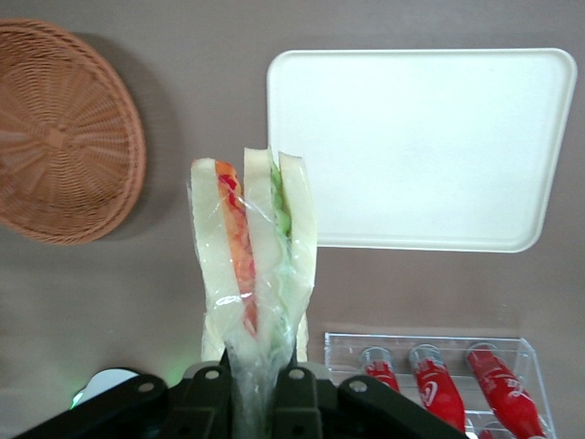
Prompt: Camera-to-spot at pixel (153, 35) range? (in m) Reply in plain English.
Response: It's about 0.490 meters away.

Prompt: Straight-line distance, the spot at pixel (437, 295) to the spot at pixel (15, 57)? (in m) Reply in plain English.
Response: Estimated: 0.680 meters.

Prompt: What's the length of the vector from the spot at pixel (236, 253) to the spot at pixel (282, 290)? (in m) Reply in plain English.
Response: I'd say 0.021 meters.

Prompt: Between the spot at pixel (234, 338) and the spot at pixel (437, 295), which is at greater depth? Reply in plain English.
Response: It's the spot at pixel (437, 295).

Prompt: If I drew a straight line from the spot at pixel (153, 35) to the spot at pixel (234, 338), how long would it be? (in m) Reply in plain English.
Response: Just about 0.490 meters.

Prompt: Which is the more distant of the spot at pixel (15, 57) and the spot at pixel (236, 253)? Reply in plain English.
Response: Farther: the spot at pixel (15, 57)

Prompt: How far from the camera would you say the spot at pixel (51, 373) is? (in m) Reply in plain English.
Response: Close to 0.679 meters.

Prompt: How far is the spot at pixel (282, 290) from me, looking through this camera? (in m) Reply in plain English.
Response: Roughly 0.131 meters.

